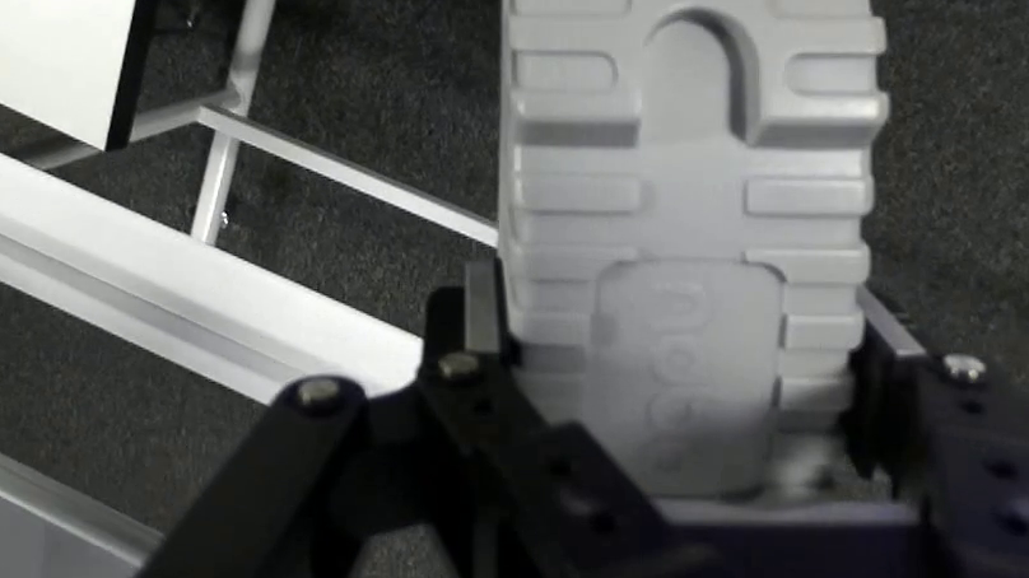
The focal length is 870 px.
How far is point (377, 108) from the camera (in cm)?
134.0
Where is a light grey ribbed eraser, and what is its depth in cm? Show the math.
Location: (694, 110)
Edge pixels: (499, 207), (867, 210)
Size in pixels = sqrt((867 - 499)^2 + (210 - 207)^2) = 368 px
Actual size ≈ 5.7 cm
Distance from the camera = focal length * actual size / size in pixels = 870 * 5.7 / 368 = 13.5 cm
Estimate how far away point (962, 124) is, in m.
1.144
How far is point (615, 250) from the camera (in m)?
0.135
